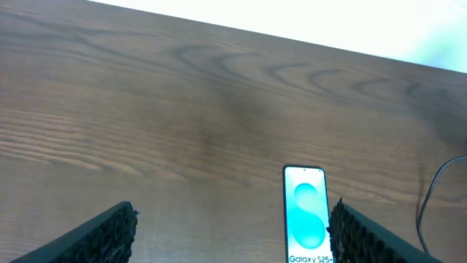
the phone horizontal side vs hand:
Right
